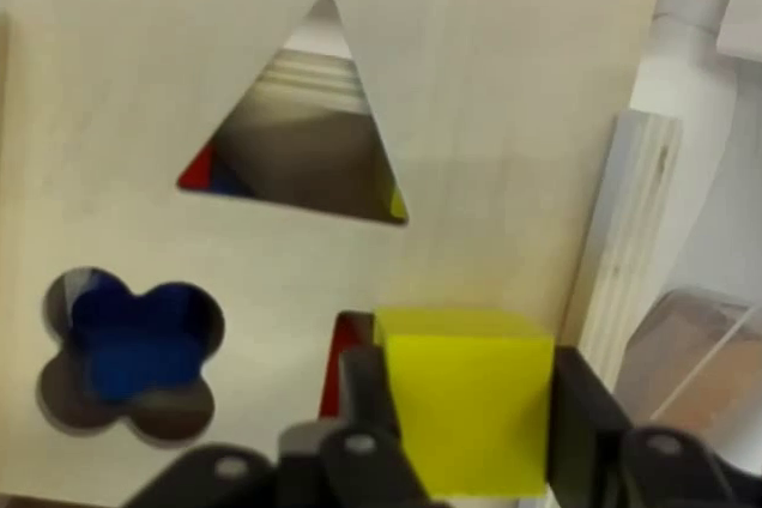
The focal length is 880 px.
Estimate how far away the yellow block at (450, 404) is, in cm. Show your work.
Physical size ≈ 2.7 cm
Edges: (394, 403), (549, 407)
Apparent size = sqrt((549 - 394)^2 + (407 - 403)^2) = 155 px
Distance from the camera = focal length * physical size / apparent size = 880 * 2.7 / 155 = 15.3 cm
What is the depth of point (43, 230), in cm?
17.6
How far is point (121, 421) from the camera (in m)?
0.19
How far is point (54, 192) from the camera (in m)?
0.17
